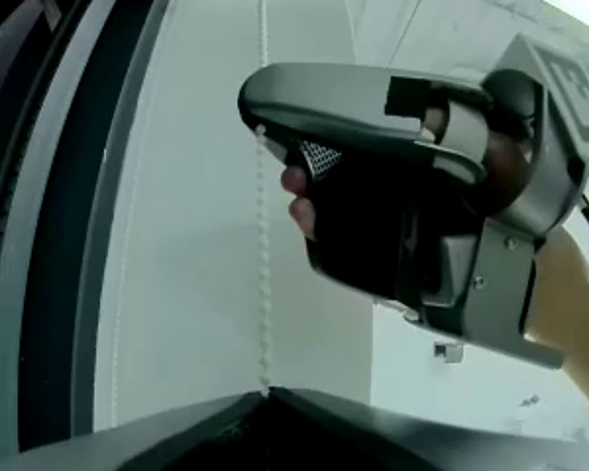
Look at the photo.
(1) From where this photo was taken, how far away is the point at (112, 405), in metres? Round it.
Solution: 0.19
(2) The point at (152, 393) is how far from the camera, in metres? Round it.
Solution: 0.20
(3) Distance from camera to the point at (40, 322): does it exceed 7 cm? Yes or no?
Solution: yes
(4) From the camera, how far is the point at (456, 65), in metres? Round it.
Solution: 1.74
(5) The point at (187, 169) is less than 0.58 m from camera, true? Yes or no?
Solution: yes
